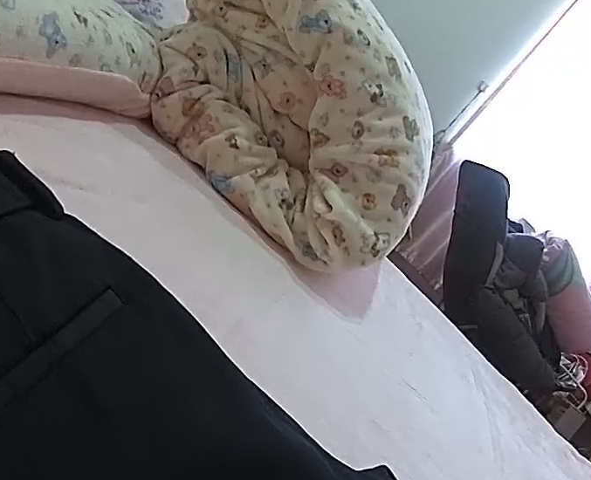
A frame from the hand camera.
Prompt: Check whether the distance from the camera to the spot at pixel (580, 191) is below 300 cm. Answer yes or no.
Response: yes

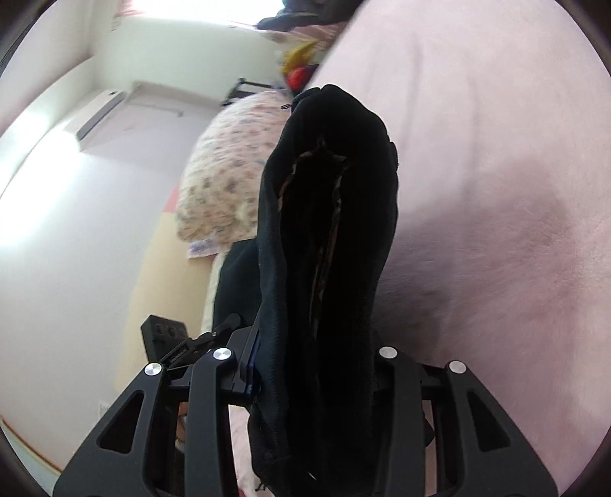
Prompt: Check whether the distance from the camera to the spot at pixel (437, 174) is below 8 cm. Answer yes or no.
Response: no

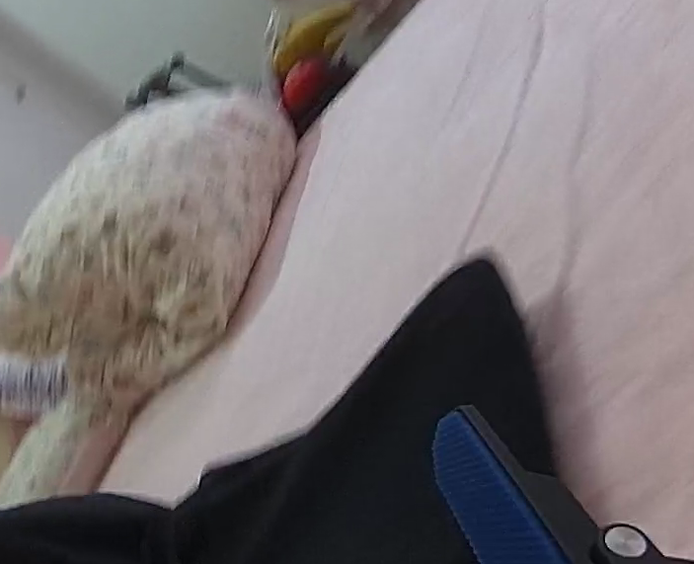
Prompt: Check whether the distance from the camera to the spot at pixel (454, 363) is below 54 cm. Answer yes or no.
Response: yes

